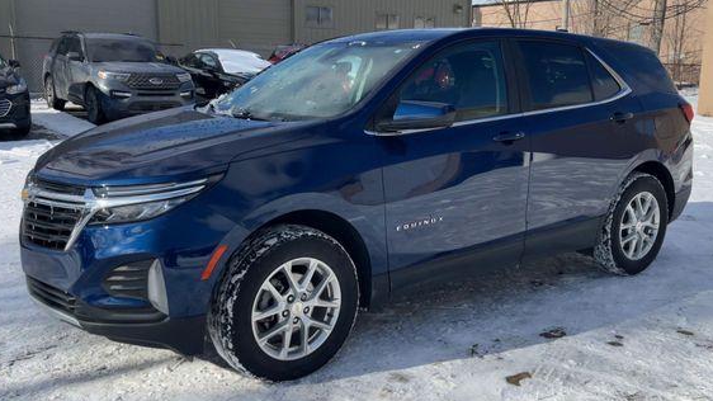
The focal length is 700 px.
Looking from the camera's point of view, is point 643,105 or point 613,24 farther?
point 613,24

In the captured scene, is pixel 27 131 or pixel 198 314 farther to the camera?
pixel 27 131

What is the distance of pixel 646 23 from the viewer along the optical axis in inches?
1246

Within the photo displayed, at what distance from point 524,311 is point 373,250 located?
1.35m

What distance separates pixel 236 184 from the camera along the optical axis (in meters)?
3.19

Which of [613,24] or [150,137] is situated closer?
[150,137]

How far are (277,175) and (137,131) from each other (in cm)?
102

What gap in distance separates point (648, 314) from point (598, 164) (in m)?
1.04

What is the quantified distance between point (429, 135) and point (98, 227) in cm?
179

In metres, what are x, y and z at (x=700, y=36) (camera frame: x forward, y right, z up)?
(40.84, 20.01, 9.54)

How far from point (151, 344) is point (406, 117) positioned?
1691mm

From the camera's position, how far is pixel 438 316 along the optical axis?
4322 millimetres

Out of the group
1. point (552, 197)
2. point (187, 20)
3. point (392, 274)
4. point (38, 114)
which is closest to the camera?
point (392, 274)

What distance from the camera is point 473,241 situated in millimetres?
4076

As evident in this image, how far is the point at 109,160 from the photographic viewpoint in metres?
3.33

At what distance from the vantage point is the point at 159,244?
3027mm

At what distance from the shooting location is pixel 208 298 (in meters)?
3.18

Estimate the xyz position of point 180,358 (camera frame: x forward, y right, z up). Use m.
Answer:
(3.71, -0.93, -0.84)

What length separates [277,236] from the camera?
130 inches

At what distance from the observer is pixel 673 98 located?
5.44m

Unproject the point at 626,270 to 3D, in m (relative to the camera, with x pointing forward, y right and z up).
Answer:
(5.14, 1.98, -0.52)

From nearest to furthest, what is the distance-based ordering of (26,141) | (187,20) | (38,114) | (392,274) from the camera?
(392,274), (26,141), (38,114), (187,20)

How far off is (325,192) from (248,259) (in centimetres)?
51
